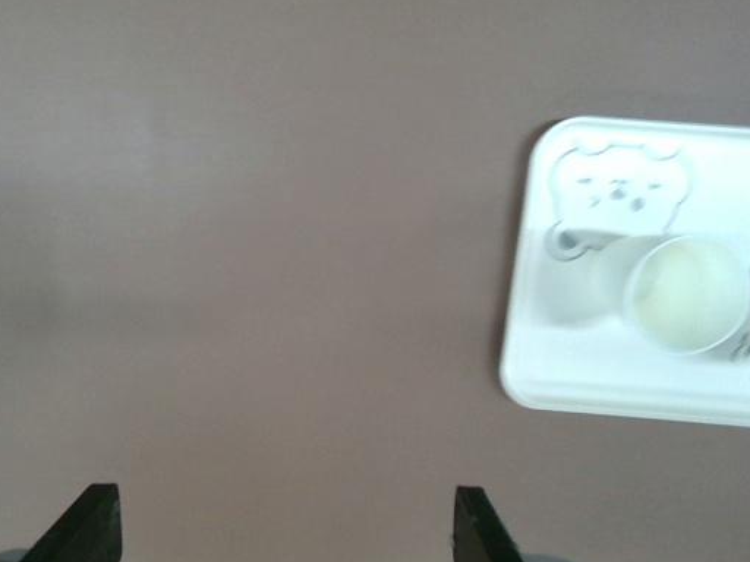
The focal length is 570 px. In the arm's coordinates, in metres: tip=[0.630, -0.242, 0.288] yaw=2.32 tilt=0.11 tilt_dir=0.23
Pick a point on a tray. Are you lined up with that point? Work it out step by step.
Tray: at (608, 177)
Where the gripper would land: (329, 313)
Error right in the picture ≈ 0.207 m
Error up in the picture ≈ 0.101 m
Picture right, in the arm's axes = (cos(yaw), sin(yaw)) = (cos(2.32), sin(2.32)) = (-0.681, 0.732)
Picture up, in the arm's axes = (-sin(yaw), cos(yaw)) = (-0.732, -0.681)
Move = error right * picture right + error up * picture up = 0.207 * (-0.681, 0.732) + 0.101 * (-0.732, -0.681) = (-0.215, 0.083) m
Goal = tip + move = (0.630, -0.242) + (-0.215, 0.083) = (0.415, -0.159) m
Length of the move = sqrt((-0.215)^2 + 0.083^2) = 0.230 m
Lined up (within 0.02 m)? 0.230 >= 0.02, so no
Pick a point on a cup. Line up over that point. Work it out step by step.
Cup: at (680, 291)
Where the gripper would land: (329, 313)
Error right in the picture ≈ 0.264 m
Error up in the picture ≈ 0.017 m
Picture right, in the arm's axes = (cos(yaw), sin(yaw)) = (cos(2.32), sin(2.32)) = (-0.681, 0.732)
Picture up, in the arm's axes = (-sin(yaw), cos(yaw)) = (-0.732, -0.681)
Move = error right * picture right + error up * picture up = 0.264 * (-0.681, 0.732) + 0.017 * (-0.732, -0.681) = (-0.192, 0.182) m
Goal = tip + move = (0.630, -0.242) + (-0.192, 0.182) = (0.438, -0.060) m
Length of the move = sqrt((-0.192)^2 + 0.182^2) = 0.265 m
Lined up to begin with (within 0.02 m)? 0.265 >= 0.02, so no
